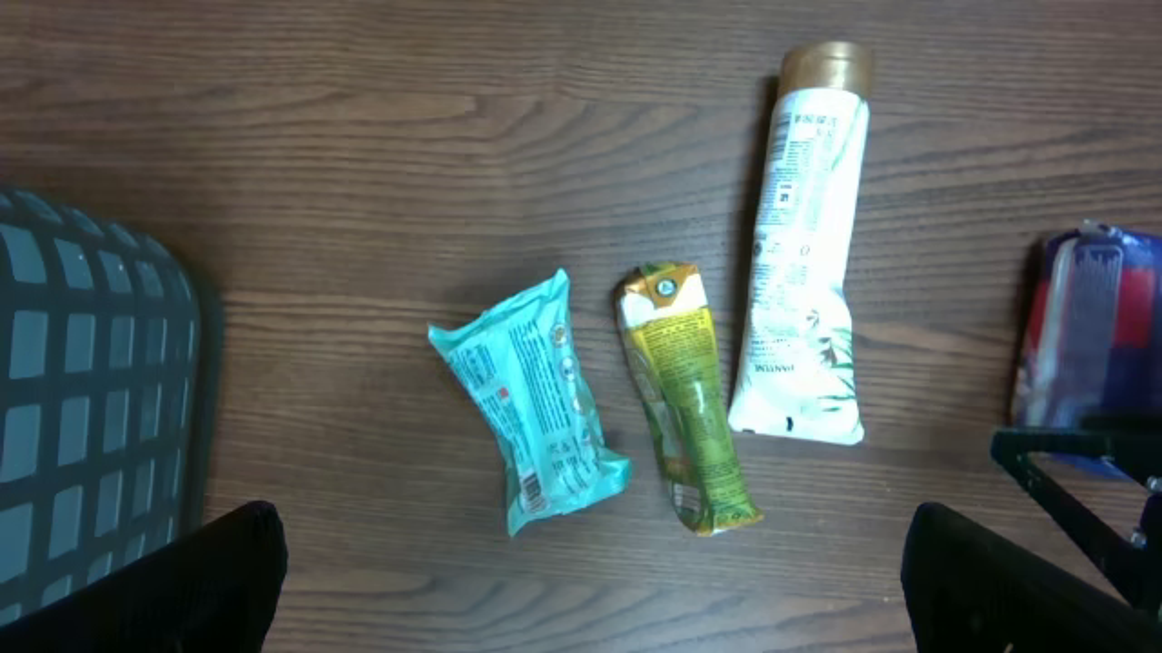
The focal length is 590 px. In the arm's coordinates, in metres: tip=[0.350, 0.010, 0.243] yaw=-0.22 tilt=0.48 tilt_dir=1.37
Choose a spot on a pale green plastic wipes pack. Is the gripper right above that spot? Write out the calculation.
Pale green plastic wipes pack: pixel (511, 354)
Spot straight below the gripper: (585, 401)
Offset right in the picture ≈ -0.040 m
Offset up in the picture ≈ 0.025 m
Picture right, in the arm's axes = (cos(yaw), sin(yaw)) = (cos(-0.22), sin(-0.22)) = (0.976, -0.218)
Picture up, in the arm's axes = (-sin(yaw), cos(yaw)) = (0.218, 0.976)
Move = offset right * picture right + offset up * picture up = -0.040 * (0.976, -0.218) + 0.025 * (0.218, 0.976) = (-0.034, 0.033) m
Goal = tip + move = (0.350, 0.010) + (-0.034, 0.033) = (0.316, 0.043) m
Distance to move = sqrt((-0.034)^2 + 0.033^2) = 0.047 m
Lined up (within 0.02 m)? 0.047 >= 0.02, so no
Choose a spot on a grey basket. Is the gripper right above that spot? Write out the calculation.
Grey basket: pixel (98, 292)
Spot straight below the gripper: (585, 401)
Offset right in the picture ≈ -0.201 m
Offset up in the picture ≈ 0.050 m
Picture right, in the arm's axes = (cos(yaw), sin(yaw)) = (cos(-0.22), sin(-0.22)) = (0.976, -0.218)
Picture up, in the arm's axes = (-sin(yaw), cos(yaw)) = (0.218, 0.976)
Move = offset right * picture right + offset up * picture up = -0.201 * (0.976, -0.218) + 0.050 * (0.218, 0.976) = (-0.185, 0.093) m
Goal = tip + move = (0.350, 0.010) + (-0.185, 0.093) = (0.165, 0.103) m
Distance to move = sqrt((-0.185)^2 + 0.093^2) = 0.207 m
Lined up (within 0.02 m)? 0.207 >= 0.02, so no
